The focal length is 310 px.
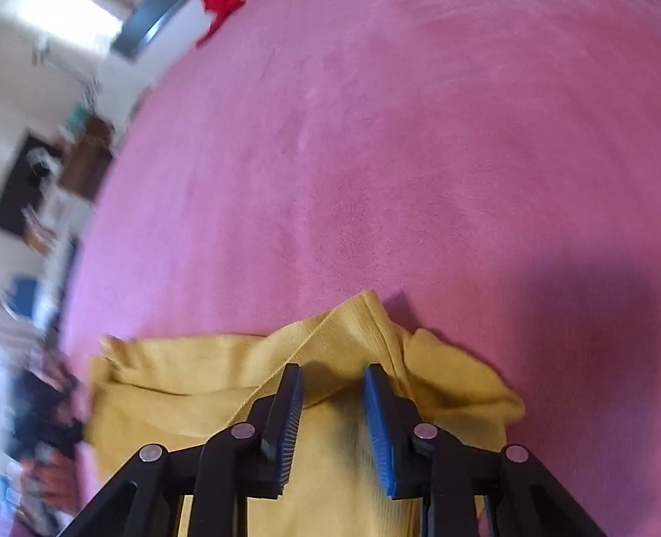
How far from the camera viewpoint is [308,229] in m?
0.211

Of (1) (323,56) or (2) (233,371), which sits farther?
(1) (323,56)

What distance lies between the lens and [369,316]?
0.443 feet

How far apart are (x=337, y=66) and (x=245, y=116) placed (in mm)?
125

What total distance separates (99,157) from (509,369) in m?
2.206

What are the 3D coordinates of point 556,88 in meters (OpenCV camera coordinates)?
(0.153, -0.128, 0.142)

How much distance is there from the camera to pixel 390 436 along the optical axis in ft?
0.256

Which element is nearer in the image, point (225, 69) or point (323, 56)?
point (323, 56)

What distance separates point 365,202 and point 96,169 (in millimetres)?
2054

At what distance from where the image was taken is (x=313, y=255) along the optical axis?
0.201 meters

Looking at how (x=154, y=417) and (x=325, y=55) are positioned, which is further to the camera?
(x=325, y=55)

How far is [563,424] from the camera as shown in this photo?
0.096m

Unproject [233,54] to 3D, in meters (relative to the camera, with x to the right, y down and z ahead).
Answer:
(-0.200, -0.450, 0.508)

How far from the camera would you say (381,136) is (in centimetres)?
20.5

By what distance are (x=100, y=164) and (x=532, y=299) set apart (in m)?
2.186

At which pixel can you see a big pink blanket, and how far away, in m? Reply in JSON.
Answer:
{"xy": [438, 142], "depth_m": 0.179}

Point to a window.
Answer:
[65, 9]

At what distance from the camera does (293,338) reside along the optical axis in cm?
16.8

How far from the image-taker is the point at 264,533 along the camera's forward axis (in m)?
0.133
